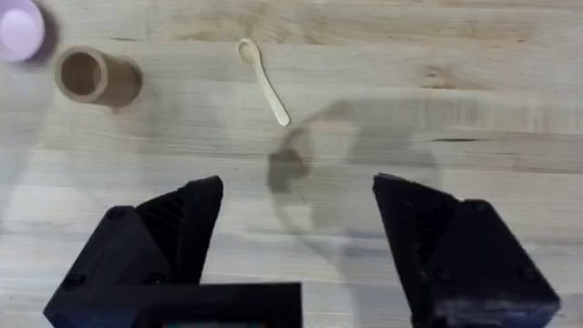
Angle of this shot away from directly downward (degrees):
7
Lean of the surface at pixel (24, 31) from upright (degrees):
85
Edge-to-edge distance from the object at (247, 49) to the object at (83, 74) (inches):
4.7
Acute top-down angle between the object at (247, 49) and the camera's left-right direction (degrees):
60
